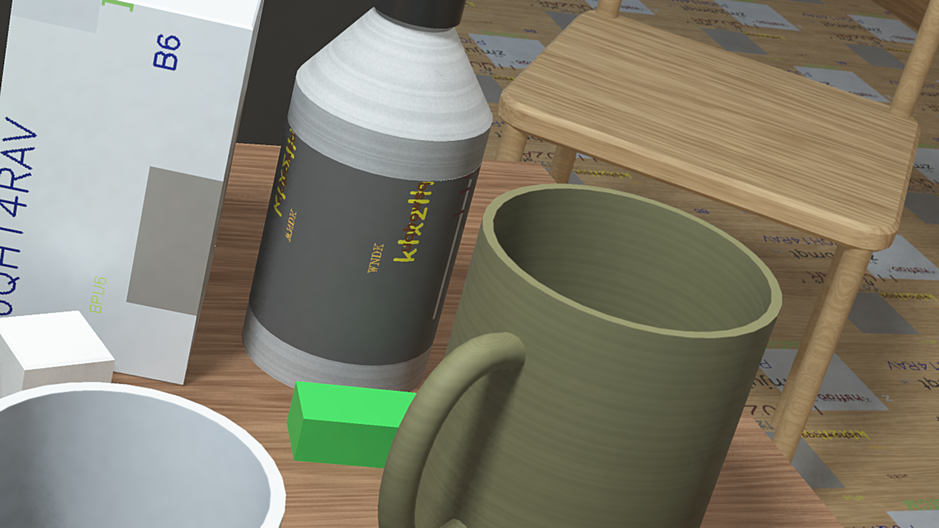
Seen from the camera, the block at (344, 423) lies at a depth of 551 mm.
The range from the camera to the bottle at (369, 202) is 558 mm.
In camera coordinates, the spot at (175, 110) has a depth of 532 mm.
